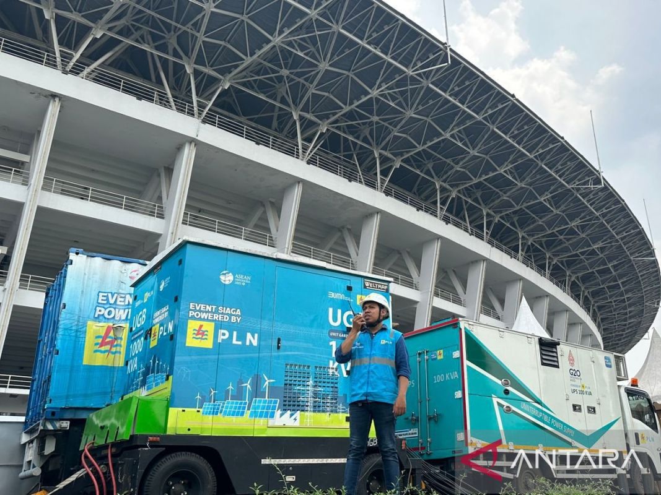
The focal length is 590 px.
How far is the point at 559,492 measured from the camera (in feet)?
23.6

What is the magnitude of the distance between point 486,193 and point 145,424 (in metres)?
34.2

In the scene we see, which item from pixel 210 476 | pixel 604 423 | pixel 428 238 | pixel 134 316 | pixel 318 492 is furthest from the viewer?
pixel 428 238

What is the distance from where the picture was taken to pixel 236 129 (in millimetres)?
28766

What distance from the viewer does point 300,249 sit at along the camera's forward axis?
31818 mm

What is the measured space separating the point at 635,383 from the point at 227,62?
2052 cm

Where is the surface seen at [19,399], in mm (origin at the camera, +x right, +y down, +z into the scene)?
(-10504, 5138, 20193)

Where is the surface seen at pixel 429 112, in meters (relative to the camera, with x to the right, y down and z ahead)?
(5.04, -6.87, 29.94)

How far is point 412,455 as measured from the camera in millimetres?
9320

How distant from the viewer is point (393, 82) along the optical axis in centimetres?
2706

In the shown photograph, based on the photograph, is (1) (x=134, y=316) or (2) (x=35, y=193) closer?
(1) (x=134, y=316)

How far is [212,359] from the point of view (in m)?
7.95

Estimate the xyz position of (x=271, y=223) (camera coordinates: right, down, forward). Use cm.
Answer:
(-283, -115, 2858)

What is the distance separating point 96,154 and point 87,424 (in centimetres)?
1926

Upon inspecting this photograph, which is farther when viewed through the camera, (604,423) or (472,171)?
(472,171)

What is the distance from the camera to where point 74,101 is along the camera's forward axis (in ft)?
72.3

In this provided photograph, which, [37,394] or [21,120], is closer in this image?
[37,394]

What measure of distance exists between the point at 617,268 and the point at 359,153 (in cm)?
2912

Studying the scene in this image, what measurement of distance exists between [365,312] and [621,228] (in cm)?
4360

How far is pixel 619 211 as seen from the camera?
41236 mm

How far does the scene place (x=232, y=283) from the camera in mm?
8443

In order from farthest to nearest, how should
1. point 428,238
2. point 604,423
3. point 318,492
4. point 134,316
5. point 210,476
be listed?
point 428,238, point 604,423, point 134,316, point 210,476, point 318,492

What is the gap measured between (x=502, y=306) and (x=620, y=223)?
10511mm
